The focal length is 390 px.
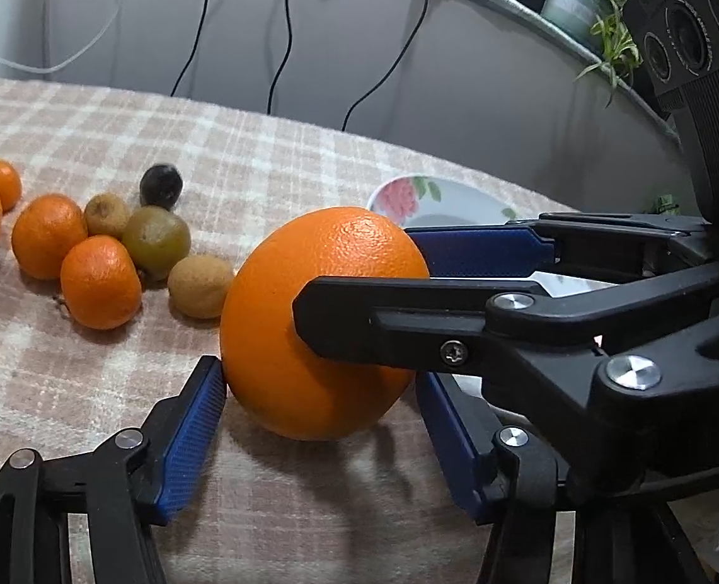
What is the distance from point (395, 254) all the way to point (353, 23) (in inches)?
16.72

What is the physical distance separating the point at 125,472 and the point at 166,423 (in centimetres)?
2.0

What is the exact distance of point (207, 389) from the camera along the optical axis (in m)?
0.100

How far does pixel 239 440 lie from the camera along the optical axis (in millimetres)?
133

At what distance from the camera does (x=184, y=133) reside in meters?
0.237

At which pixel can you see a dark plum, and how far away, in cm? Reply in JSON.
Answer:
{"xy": [161, 186], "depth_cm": 18.1}

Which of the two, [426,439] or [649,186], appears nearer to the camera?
[426,439]

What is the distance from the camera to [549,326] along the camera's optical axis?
0.181 feet

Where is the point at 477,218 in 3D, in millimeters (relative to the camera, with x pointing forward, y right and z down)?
(267, 85, -52)

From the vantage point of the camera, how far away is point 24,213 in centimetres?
11.9

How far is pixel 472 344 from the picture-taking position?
0.067 meters

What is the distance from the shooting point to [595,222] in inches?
4.67

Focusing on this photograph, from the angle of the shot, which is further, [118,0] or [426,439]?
[118,0]

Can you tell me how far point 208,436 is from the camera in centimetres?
9.9

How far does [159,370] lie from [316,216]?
8.8 cm

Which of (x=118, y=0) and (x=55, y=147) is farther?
(x=118, y=0)

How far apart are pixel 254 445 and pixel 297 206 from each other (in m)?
0.151

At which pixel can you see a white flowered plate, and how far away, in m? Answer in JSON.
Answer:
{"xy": [411, 196], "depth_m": 0.239}

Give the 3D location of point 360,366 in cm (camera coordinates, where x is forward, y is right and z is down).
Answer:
(10.0, 0.0, 1.9)

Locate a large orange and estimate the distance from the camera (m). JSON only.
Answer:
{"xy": [279, 347], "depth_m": 0.100}
